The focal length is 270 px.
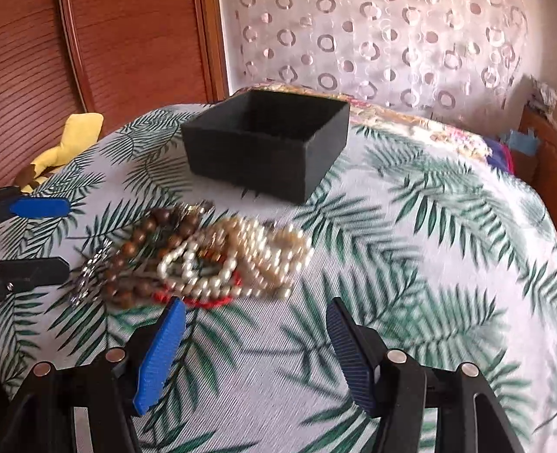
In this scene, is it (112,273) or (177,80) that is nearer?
(112,273)

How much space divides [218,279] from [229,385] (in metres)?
0.069

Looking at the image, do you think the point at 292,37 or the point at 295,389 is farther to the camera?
the point at 292,37

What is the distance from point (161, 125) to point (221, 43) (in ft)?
6.966

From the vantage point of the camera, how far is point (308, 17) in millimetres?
1587

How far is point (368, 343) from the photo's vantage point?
0.083 metres

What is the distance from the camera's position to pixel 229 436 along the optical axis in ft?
0.335

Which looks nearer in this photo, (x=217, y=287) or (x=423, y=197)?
(x=217, y=287)

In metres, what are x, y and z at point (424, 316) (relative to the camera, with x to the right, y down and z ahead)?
(0.095, 0.056, 0.147)

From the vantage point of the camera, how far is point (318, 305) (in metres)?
0.159

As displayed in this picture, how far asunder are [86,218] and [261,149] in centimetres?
19.6

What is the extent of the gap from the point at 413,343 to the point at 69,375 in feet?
0.565

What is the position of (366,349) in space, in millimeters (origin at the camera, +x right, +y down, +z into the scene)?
(30, 41, 80)

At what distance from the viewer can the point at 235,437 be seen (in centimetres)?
10.2

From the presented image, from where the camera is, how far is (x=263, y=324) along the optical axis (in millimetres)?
151

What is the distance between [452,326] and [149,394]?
173 mm

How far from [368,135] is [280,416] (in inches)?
13.12

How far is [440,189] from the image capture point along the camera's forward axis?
0.244 meters

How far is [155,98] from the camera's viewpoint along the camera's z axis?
1.003 m

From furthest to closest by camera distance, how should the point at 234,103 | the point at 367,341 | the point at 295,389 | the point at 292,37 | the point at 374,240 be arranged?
the point at 292,37 > the point at 234,103 > the point at 374,240 > the point at 295,389 > the point at 367,341

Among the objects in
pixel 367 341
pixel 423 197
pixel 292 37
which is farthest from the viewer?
pixel 292 37

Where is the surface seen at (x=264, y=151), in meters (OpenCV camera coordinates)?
(-0.011, -0.059, 0.206)

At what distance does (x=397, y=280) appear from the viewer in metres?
0.169
